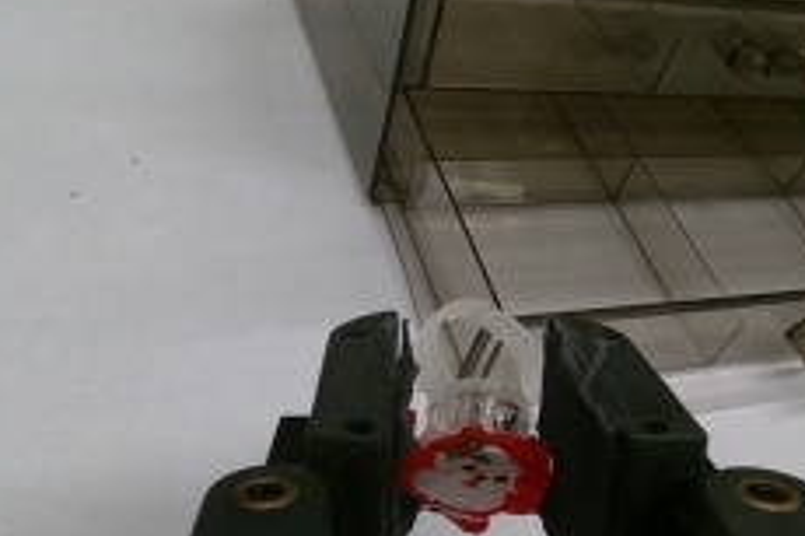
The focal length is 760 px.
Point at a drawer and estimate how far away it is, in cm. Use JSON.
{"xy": [537, 33], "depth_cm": 19.5}
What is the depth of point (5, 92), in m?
0.223
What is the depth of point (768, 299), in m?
0.189
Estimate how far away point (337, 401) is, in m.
0.084
